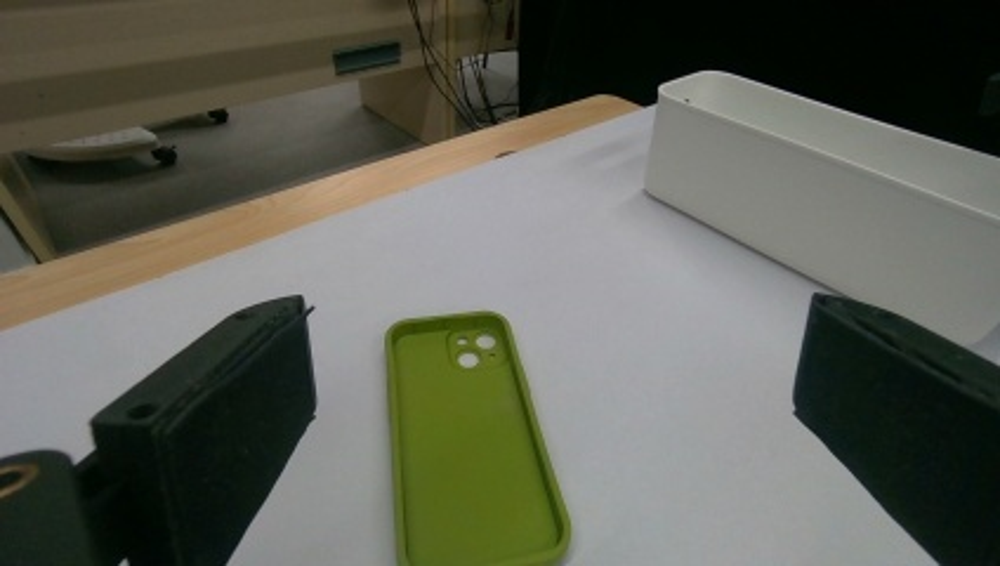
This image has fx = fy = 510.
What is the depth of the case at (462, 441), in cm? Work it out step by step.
Physical size ≈ 7.4 cm
Opposite edges: (392, 445), (541, 437)
Size in the image = √((541 − 392)² + (445 − 437)²) = 149 px
Distance = focal length × physical size / size in the image = 510 × 7.4 / 149 = 25.3 cm
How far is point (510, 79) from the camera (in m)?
2.176
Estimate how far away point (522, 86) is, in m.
1.563
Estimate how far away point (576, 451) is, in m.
0.264
